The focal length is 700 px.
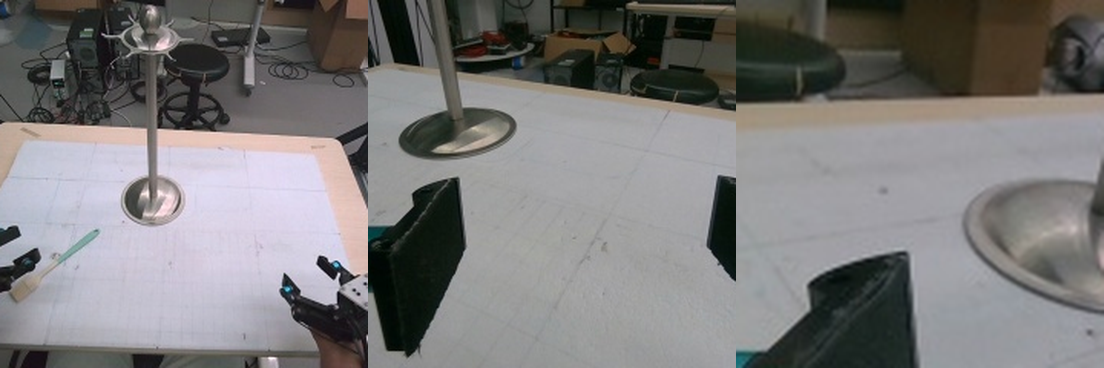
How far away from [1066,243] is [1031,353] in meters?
0.09

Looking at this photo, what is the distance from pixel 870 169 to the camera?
43.9 centimetres

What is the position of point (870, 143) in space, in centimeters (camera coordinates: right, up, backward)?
(-2.9, 2.5, -47.2)

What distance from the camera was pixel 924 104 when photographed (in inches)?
21.73

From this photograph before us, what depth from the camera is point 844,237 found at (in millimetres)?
363

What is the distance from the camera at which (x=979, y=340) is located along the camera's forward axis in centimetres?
29.6

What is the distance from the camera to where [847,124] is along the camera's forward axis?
49.6 centimetres

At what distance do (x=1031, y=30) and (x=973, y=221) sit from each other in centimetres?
212.2

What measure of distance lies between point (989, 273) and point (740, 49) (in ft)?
3.29

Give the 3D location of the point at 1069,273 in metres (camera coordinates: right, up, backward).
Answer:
(0.074, -0.044, -0.344)

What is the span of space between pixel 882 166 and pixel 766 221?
0.09m

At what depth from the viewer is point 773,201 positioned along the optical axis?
390 millimetres

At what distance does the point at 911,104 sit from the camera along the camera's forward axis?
1.798 feet

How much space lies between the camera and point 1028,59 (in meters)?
2.46

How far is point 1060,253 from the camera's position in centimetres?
35.8

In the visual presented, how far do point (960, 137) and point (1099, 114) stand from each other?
0.501ft

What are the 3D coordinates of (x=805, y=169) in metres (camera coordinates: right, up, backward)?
(-0.061, 0.007, -0.428)
